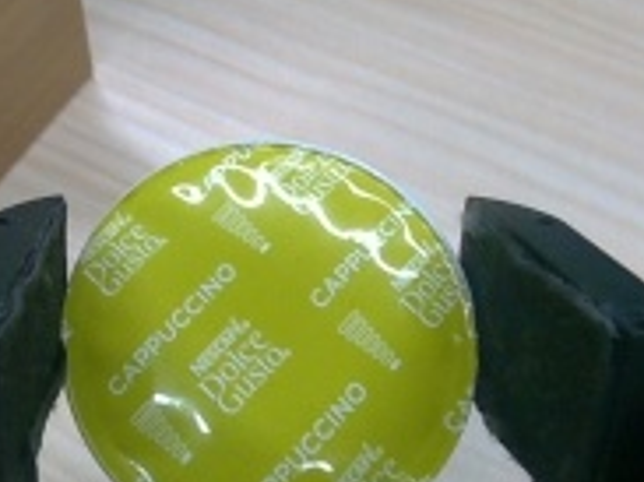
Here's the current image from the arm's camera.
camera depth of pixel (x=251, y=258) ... 3 in
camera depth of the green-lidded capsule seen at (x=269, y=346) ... 3 in
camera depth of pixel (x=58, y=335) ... 3 in
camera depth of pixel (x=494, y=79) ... 10 in
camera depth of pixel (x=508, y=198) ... 9 in
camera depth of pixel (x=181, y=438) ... 3 in
